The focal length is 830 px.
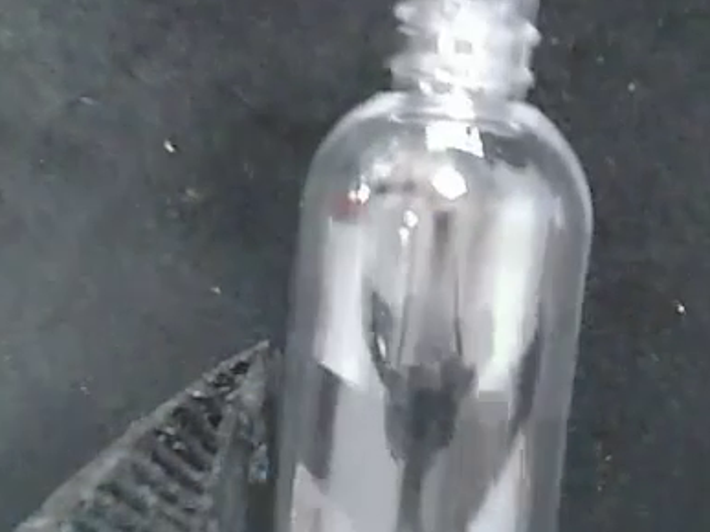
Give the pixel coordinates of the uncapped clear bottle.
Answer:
(433, 345)

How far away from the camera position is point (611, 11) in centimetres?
13.6

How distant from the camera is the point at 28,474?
16.1 cm

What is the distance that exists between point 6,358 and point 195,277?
4.2 cm

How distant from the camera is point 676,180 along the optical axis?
0.441ft

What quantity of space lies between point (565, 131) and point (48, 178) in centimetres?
9.7

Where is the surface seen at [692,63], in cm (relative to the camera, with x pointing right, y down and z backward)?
(5.4, -3.2, -13.4)

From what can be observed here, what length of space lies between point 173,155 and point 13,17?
0.043 metres

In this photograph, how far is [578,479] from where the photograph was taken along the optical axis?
14.3 centimetres

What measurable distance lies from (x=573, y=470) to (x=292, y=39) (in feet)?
0.297

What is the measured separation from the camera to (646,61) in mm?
135

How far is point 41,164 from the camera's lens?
0.162 m

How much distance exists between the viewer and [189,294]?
155 millimetres

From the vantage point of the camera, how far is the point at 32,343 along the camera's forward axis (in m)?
0.162

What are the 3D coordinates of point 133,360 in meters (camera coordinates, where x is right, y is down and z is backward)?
(-0.042, 0.018, -0.156)
